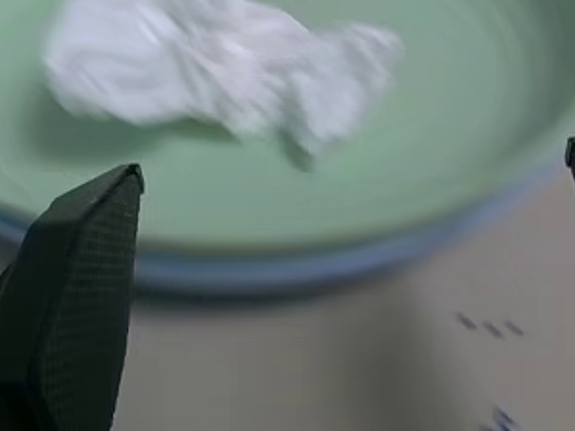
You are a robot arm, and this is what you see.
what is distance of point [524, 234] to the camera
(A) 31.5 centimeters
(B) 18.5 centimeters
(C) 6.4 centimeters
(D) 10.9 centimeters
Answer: B
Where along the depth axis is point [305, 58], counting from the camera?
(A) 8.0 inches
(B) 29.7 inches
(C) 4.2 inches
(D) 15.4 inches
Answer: A
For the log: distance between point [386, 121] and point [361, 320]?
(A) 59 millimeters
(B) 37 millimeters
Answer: A
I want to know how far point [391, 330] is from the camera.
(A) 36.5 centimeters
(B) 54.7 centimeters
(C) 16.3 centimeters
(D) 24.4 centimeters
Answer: C
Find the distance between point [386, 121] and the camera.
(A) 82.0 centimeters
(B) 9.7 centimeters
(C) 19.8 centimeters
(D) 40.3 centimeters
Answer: C
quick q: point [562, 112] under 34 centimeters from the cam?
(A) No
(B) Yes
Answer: B
